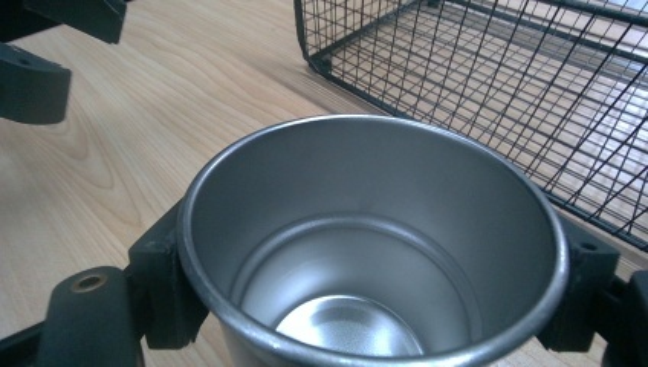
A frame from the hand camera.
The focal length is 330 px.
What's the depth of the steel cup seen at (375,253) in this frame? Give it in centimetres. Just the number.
12.5
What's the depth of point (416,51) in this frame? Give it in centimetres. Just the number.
30.6
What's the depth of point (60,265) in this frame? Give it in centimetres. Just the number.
18.0
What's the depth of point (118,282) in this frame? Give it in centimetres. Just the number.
5.9
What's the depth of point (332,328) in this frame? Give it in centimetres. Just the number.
12.2
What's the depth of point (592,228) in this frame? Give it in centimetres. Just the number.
18.6
